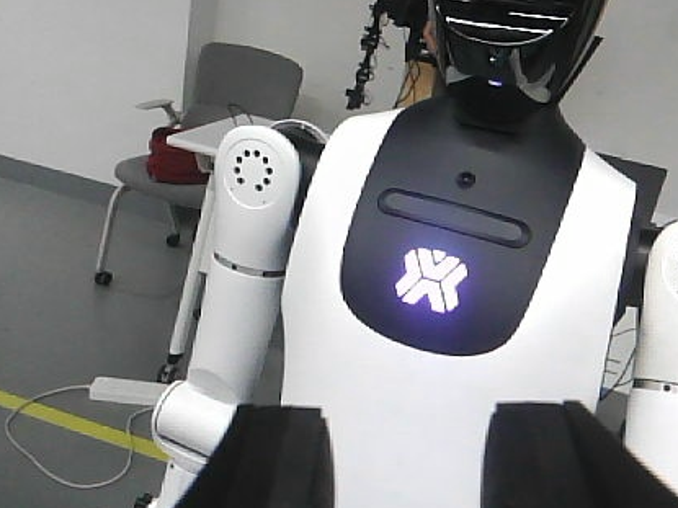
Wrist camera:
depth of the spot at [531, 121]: 71cm
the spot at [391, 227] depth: 70cm
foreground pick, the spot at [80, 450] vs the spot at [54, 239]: the spot at [80, 450]
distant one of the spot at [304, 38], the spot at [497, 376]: the spot at [304, 38]
